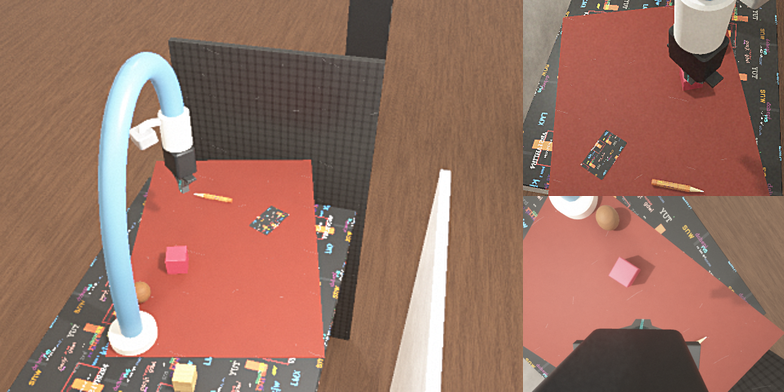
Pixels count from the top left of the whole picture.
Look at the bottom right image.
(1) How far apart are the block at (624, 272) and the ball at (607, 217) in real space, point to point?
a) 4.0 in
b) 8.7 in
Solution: a
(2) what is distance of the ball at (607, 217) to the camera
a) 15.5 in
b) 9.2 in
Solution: b
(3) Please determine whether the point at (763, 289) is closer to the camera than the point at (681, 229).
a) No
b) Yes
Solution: a
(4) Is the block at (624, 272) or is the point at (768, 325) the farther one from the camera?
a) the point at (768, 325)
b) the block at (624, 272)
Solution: a
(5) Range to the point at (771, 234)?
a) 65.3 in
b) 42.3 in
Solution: b
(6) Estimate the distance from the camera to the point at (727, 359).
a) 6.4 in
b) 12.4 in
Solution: b
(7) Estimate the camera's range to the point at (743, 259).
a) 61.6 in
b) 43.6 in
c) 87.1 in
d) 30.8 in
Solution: b
